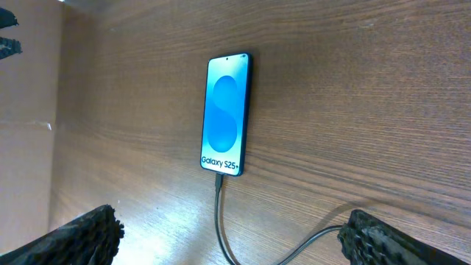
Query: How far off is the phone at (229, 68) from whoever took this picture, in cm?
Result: about 31.6 centimeters
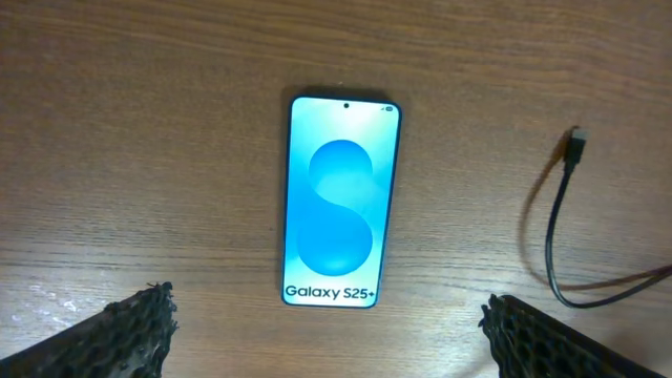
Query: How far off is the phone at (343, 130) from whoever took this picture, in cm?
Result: about 22.8 centimeters
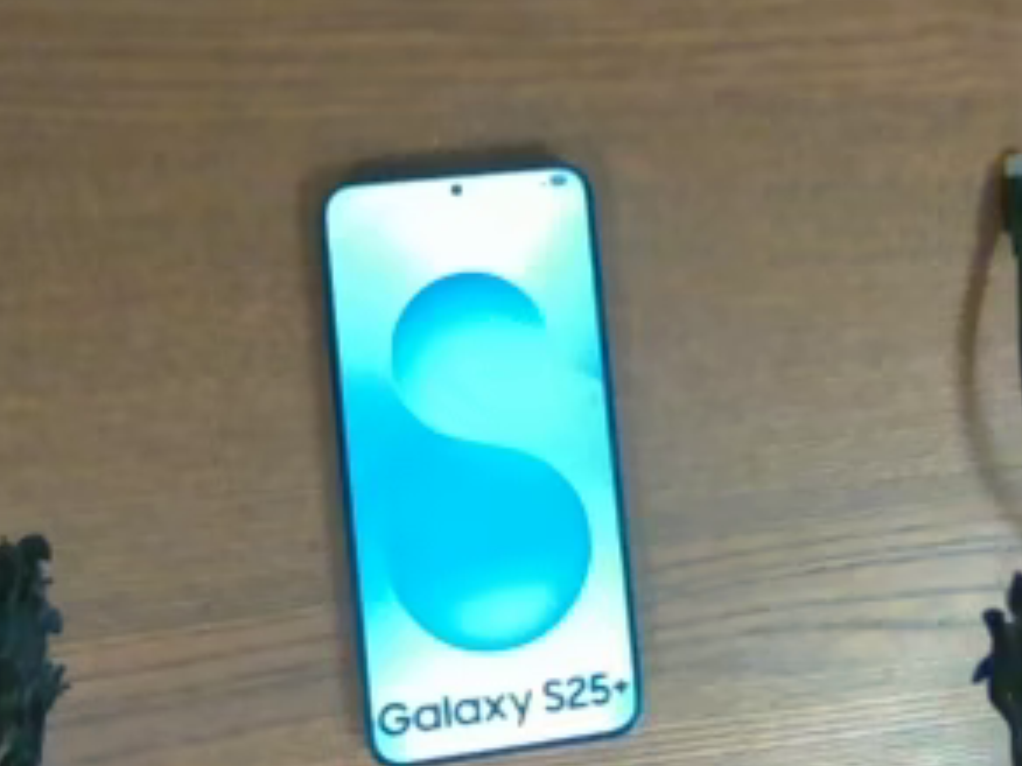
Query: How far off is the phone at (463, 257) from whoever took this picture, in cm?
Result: about 31.2 centimeters
